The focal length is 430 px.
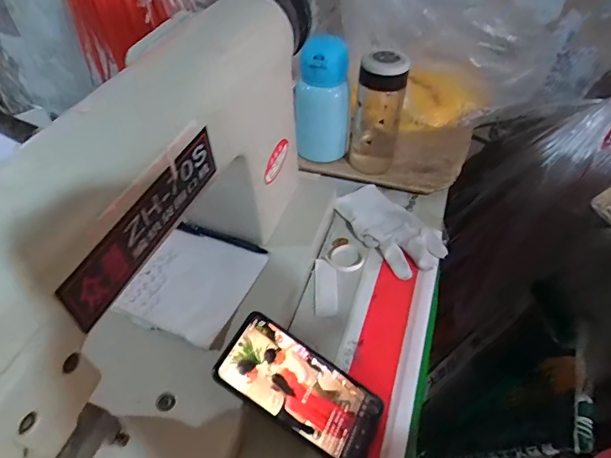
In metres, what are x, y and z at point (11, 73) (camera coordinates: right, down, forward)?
(-0.911, -0.481, 1.343)

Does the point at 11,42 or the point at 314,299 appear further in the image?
the point at 11,42

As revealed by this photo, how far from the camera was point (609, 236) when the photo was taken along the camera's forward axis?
66.1 cm

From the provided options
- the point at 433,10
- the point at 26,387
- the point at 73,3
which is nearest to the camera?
the point at 26,387

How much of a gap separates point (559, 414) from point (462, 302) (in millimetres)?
382

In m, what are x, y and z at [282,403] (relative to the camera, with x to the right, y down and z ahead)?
(-0.022, 0.162, 0.403)

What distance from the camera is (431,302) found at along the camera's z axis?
538mm

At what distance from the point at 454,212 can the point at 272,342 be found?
77.6cm

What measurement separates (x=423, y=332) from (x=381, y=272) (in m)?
0.091

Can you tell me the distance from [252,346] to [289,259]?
0.143m

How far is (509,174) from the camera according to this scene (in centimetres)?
90.6

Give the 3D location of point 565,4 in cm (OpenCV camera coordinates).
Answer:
(44.7, -38.5, 74.3)

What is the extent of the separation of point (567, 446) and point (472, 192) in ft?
1.783

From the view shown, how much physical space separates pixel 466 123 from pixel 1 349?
70.4 cm

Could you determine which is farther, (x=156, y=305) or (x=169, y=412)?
(x=156, y=305)

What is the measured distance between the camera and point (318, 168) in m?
0.686

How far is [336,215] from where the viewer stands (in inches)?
24.56

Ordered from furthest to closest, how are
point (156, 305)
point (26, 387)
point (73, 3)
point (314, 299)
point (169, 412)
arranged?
point (73, 3) → point (314, 299) → point (156, 305) → point (169, 412) → point (26, 387)

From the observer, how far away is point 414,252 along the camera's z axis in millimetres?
571

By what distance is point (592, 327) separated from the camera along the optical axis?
2.577 feet

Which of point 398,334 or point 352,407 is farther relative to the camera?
point 398,334

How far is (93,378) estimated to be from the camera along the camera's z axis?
0.264 m

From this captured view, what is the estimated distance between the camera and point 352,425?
42.0 centimetres
